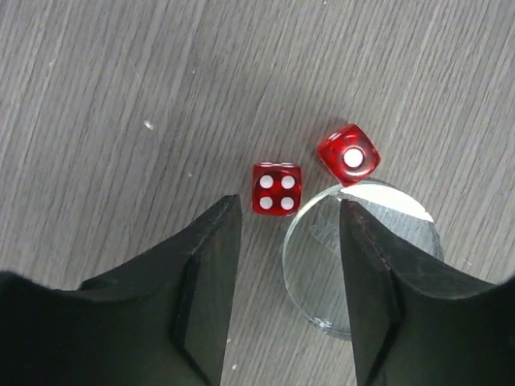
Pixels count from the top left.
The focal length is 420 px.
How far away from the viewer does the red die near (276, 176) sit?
147 mm
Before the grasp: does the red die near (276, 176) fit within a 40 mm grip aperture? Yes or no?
yes
